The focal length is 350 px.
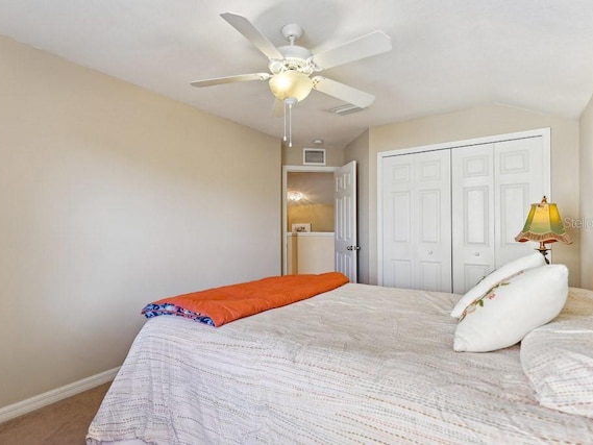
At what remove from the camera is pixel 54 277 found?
235cm

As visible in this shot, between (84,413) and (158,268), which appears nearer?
(84,413)

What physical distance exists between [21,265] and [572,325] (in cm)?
285

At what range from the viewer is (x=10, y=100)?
216 centimetres

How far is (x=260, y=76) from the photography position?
1.99 m

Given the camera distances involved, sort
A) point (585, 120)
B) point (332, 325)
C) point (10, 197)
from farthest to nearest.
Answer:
point (585, 120)
point (10, 197)
point (332, 325)

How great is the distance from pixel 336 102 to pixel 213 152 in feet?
4.41

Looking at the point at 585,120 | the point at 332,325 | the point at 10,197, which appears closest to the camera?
the point at 332,325

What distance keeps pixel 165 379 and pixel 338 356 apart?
0.85 m

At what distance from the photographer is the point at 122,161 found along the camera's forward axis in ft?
9.13

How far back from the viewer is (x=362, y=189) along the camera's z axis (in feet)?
14.1

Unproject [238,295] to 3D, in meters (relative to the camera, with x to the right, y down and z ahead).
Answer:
(-0.35, 0.43, 2.06)

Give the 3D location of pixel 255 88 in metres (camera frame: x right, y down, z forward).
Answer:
(-0.34, -1.12, 2.89)

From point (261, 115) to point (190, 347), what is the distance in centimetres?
265

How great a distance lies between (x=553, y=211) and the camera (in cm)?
255

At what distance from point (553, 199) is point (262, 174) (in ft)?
9.66

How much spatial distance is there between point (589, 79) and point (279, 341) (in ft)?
8.14

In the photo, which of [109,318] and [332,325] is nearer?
[332,325]

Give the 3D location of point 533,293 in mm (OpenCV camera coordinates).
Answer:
(827, 248, 1232)

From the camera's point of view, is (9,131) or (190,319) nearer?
(190,319)

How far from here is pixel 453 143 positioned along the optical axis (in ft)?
11.5

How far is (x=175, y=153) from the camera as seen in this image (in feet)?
10.5

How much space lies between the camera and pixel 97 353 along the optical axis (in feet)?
8.56
